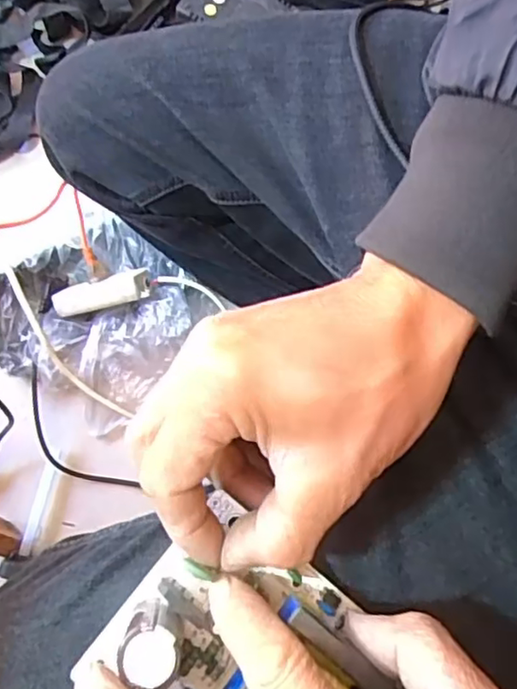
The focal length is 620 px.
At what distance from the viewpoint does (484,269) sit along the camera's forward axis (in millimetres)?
220

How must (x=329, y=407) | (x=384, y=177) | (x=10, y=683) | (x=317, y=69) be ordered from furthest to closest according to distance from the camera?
1. (x=317, y=69)
2. (x=384, y=177)
3. (x=10, y=683)
4. (x=329, y=407)

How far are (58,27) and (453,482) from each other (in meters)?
0.782

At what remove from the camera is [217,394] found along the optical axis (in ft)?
0.692

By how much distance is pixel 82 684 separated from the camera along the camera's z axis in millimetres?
222

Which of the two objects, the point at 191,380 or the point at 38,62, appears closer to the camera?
the point at 191,380

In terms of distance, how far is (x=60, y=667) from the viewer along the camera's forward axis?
0.836 ft

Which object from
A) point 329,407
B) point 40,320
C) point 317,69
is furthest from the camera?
point 40,320

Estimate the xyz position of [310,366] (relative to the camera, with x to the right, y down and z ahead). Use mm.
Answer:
(18, 7, 212)

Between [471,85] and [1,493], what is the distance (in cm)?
66.8

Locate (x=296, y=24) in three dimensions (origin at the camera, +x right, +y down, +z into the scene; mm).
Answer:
(25, -216, 403)

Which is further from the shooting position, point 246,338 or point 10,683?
point 10,683

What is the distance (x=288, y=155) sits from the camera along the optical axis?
39.4cm

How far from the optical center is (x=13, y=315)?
28.33 inches

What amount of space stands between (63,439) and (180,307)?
20.8cm

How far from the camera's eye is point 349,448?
8.50 inches

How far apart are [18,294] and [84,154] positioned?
325mm

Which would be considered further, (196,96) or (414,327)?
(196,96)

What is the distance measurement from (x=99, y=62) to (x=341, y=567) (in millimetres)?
366

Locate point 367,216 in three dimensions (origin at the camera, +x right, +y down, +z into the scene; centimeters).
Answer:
(6.3, -7.4, 35.6)

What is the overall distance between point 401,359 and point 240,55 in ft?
0.918

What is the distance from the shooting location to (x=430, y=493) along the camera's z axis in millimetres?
293

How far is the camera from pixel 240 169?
40.3 centimetres
